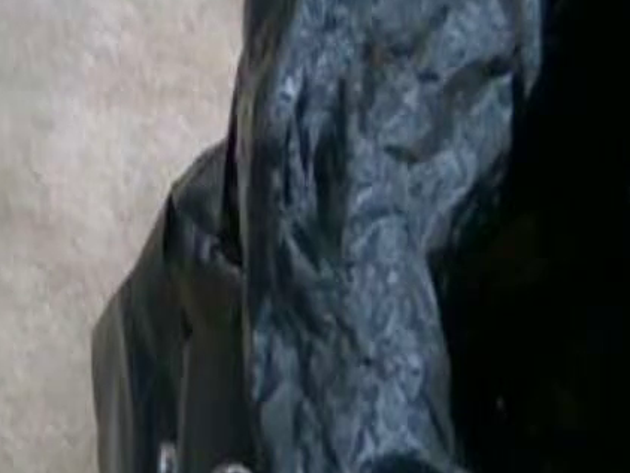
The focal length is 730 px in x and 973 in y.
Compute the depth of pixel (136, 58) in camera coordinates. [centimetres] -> about 61.4 cm
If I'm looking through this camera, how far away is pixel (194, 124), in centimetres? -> about 60.9 cm
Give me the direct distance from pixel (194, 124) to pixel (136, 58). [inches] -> about 2.6 in
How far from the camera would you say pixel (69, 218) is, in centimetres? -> about 49.6 cm
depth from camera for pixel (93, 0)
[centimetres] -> about 62.4 cm
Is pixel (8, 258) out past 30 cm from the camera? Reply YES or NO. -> YES
